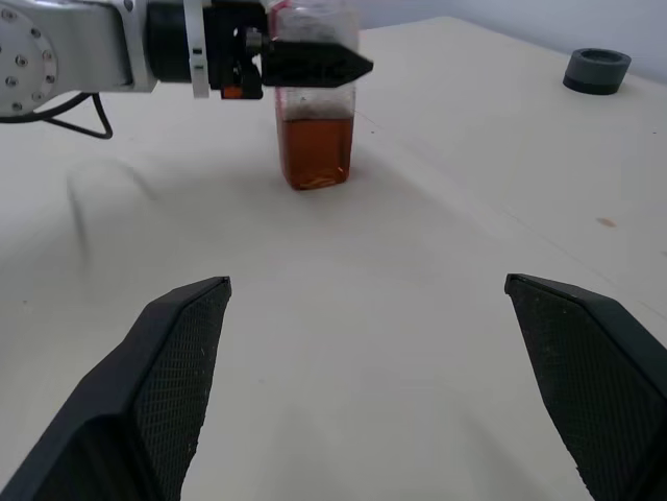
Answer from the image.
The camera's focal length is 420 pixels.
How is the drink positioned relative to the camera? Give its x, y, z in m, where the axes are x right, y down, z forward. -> -0.011, -0.081, 0.317
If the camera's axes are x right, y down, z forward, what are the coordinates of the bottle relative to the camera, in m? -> -0.012, -0.097, 0.299
